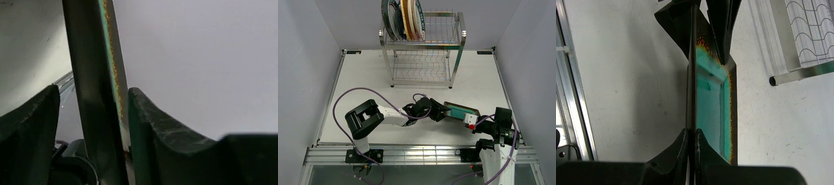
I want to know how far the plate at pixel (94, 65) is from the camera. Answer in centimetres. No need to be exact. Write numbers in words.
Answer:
Fifteen centimetres.
